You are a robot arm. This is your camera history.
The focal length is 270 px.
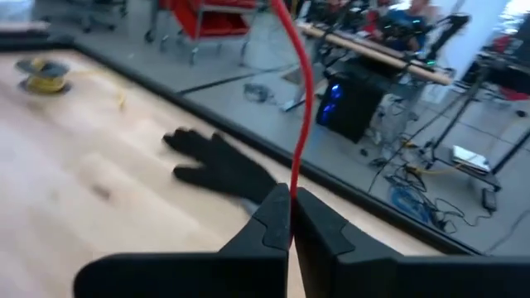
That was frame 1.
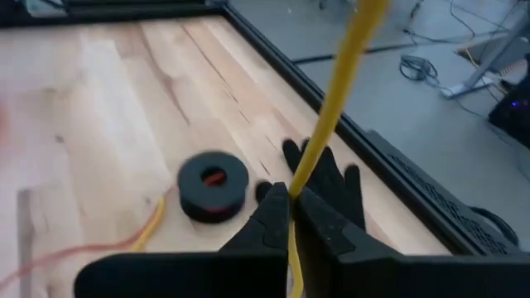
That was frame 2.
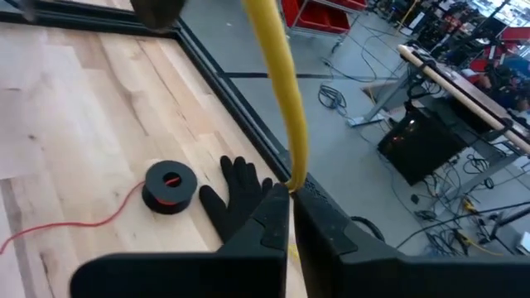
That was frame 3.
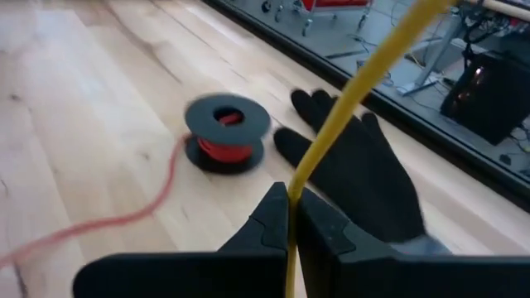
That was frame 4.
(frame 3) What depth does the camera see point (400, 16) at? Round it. around 5.1 metres
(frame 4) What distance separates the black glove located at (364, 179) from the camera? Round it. around 0.2 metres
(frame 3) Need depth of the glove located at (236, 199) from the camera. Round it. around 0.4 metres
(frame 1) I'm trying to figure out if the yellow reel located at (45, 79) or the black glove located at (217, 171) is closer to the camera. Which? the black glove
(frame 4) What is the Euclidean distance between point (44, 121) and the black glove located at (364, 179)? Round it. around 0.3 metres
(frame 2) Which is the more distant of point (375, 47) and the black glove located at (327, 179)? point (375, 47)
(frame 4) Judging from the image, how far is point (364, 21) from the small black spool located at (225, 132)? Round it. around 4.0 metres
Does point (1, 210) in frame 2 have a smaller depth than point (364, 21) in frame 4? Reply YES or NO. YES
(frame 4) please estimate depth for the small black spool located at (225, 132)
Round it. around 0.2 metres
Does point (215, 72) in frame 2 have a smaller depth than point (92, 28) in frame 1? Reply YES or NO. YES
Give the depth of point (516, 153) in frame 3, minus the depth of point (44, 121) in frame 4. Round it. 1.7 metres
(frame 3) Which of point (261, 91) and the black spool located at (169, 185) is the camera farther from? point (261, 91)
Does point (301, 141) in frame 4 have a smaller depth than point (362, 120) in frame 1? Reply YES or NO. YES
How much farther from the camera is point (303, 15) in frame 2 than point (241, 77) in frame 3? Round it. 0.5 metres
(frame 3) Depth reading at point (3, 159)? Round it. around 0.3 metres
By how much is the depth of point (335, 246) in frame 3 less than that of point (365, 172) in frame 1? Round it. 2.0 metres
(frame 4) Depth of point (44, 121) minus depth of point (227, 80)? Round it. around -0.1 metres
